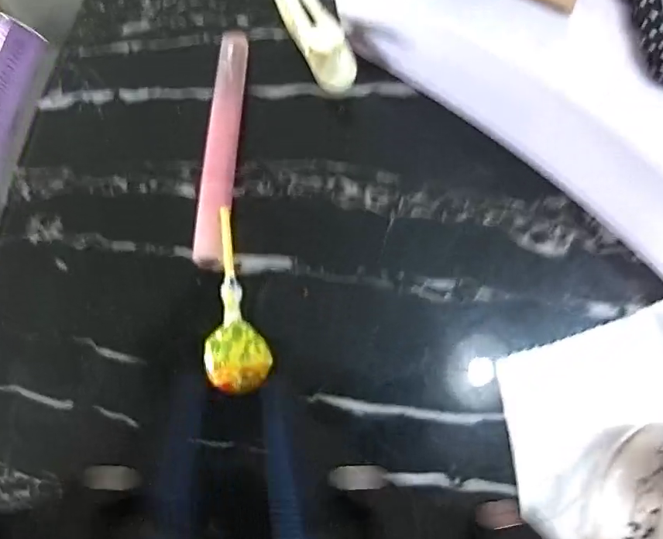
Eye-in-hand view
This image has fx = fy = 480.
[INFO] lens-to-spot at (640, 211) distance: 17.5 centimetres
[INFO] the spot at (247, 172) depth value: 23.0 centimetres
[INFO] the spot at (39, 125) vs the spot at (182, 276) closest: the spot at (182, 276)
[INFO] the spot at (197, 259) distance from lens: 21.1 centimetres
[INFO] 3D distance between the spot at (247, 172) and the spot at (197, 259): 5.1 centimetres
